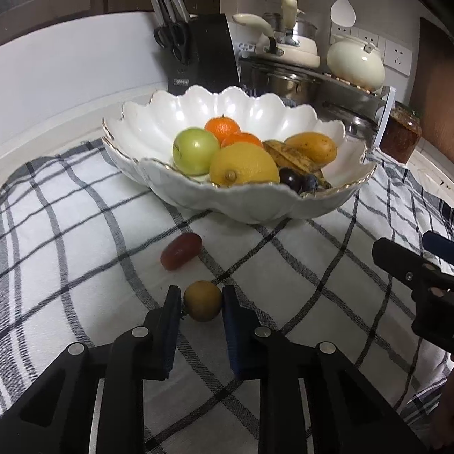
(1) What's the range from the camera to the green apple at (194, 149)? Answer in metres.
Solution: 0.19 metres
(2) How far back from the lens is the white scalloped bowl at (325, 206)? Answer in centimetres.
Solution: 13 centimetres
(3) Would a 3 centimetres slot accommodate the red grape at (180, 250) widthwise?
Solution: yes
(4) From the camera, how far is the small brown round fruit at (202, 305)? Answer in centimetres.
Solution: 11 centimetres
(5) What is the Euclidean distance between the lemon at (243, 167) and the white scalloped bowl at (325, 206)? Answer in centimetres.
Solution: 6 centimetres
